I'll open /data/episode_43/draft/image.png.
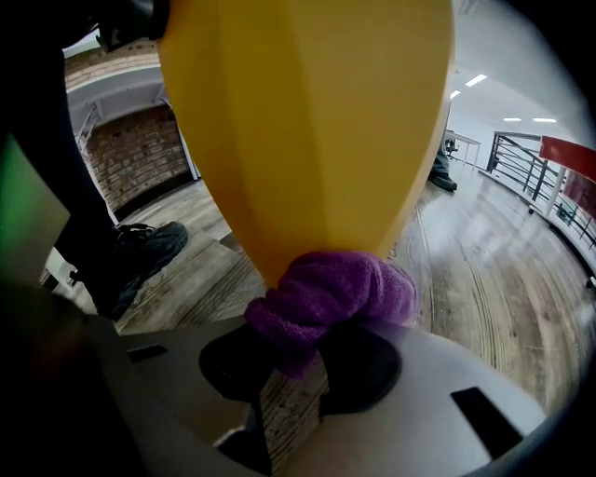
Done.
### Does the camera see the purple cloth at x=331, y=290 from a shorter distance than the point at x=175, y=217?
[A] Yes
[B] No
[A] Yes

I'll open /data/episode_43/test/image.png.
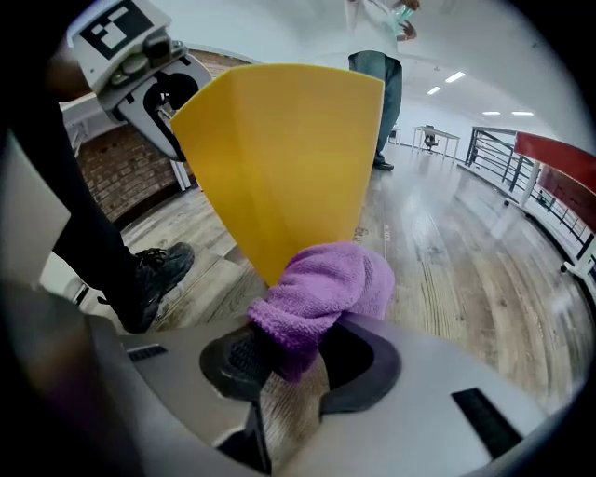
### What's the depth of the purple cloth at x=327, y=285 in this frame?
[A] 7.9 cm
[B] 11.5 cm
[A] 7.9 cm

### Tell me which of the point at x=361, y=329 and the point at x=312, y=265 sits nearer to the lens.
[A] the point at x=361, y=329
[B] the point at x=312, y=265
[A] the point at x=361, y=329

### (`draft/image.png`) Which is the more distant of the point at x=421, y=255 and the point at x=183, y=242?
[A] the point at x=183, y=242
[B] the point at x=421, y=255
[A] the point at x=183, y=242

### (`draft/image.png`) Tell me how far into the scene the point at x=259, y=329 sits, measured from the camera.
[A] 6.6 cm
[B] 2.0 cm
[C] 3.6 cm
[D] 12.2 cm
[A] 6.6 cm

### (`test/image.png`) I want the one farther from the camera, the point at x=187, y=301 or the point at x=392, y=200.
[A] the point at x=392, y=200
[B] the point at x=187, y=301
[A] the point at x=392, y=200

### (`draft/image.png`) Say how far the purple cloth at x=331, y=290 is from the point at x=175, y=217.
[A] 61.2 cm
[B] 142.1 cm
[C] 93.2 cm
[A] 61.2 cm

